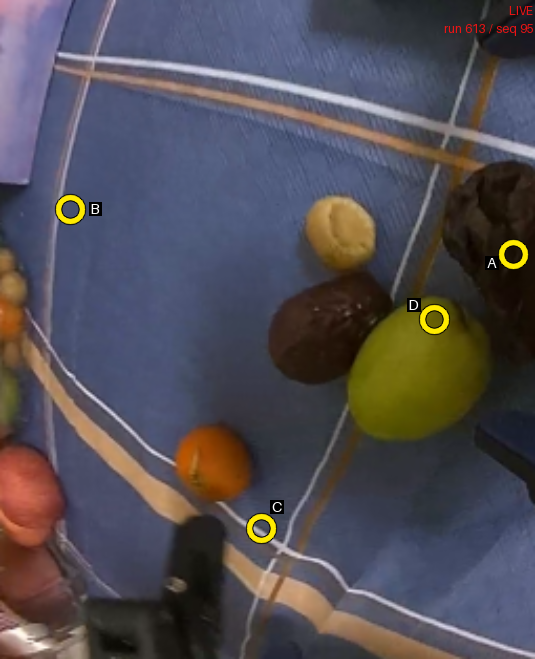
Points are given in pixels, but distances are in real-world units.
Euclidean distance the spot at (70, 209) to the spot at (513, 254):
25.9 centimeters
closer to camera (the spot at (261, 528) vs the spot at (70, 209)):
the spot at (261, 528)
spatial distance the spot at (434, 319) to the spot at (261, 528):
15.0 centimeters
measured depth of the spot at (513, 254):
10.1 centimeters
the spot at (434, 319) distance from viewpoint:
12.4 centimeters
